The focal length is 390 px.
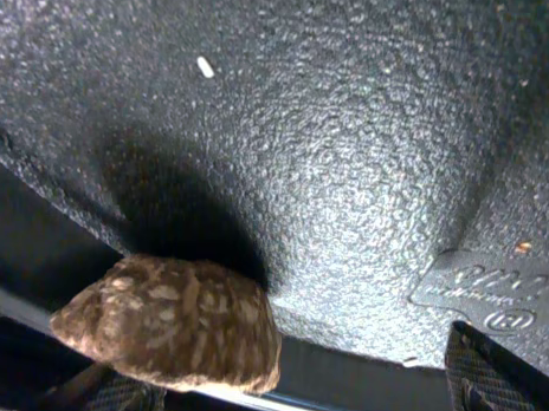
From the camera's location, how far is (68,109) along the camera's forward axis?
7.4 centimetres

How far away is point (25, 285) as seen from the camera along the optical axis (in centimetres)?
9.5

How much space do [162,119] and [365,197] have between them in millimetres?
43

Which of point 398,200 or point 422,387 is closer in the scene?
point 398,200

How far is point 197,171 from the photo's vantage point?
8.2 centimetres

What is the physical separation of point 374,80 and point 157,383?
0.069 m

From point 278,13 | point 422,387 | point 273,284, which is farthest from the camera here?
point 422,387

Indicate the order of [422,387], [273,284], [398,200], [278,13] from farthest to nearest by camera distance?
[422,387] → [273,284] → [398,200] → [278,13]

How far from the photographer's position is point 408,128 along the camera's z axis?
0.224 feet

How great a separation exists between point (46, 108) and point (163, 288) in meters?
0.041

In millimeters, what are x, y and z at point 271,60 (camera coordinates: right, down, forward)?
(0, -24, 63)

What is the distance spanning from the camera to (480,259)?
0.302ft

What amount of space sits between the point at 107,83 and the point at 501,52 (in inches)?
2.58

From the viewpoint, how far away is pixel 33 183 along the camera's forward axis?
89mm

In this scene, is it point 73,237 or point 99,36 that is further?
point 73,237

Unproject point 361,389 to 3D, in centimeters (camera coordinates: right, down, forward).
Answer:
(3.3, 7.0, 14.2)

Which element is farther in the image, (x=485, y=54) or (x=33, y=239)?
(x=33, y=239)

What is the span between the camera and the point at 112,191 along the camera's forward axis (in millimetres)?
89

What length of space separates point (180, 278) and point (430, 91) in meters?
0.063

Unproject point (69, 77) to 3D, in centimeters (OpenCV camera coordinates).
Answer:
(-3.5, -2.2, 6.9)

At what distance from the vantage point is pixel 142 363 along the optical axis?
0.073m

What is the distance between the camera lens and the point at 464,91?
6.2 centimetres
